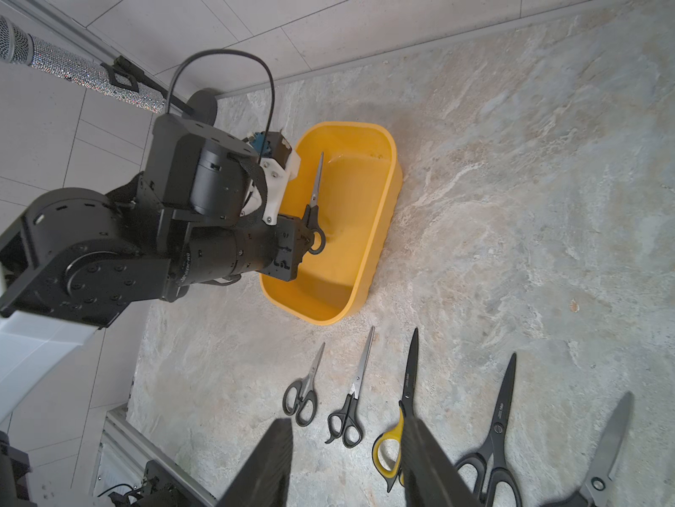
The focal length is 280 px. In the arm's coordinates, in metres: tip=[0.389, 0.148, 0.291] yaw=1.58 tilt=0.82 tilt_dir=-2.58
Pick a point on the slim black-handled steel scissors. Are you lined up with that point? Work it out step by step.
Slim black-handled steel scissors: at (477, 458)
Going straight down, the gripper lands at: (462, 361)
Gap right in the image ≈ 0.009 m
Gap up in the image ≈ -0.095 m
Image right, in the arm's axes = (cos(yaw), sin(yaw)) = (cos(1.58), sin(1.58)) = (-0.009, 1.000)
Image up, in the arm's axes = (-sin(yaw), cos(yaw)) = (-1.000, -0.009)
Move = gap right * image right + gap up * image up = 0.009 * (-0.009, 1.000) + (-0.095) * (-1.000, -0.009) = (0.095, 0.010) m
Target = tip + move = (0.389, 0.148) + (0.095, 0.010) = (0.484, 0.158) m
Length of the move = sqrt(0.095^2 + 0.010^2) = 0.096 m
Lined up (within 0.02 m)? 0.096 >= 0.02, so no
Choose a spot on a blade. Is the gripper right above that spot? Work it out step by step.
Blade: at (362, 363)
Going straight down, the gripper lands at: (462, 361)
Gap right in the image ≈ -0.131 m
Gap up in the image ≈ -0.009 m
Image right, in the arm's axes = (cos(yaw), sin(yaw)) = (cos(1.58), sin(1.58)) = (-0.009, 1.000)
Image up, in the arm's axes = (-sin(yaw), cos(yaw)) = (-1.000, -0.009)
Move = gap right * image right + gap up * image up = -0.131 * (-0.009, 1.000) + (-0.009) * (-1.000, -0.009) = (0.010, -0.131) m
Target = tip + move = (0.389, 0.148) + (0.010, -0.131) = (0.399, 0.017) m
Length of the move = sqrt(0.010^2 + (-0.131)^2) = 0.131 m
Lined up (within 0.02 m)? 0.131 >= 0.02, so no
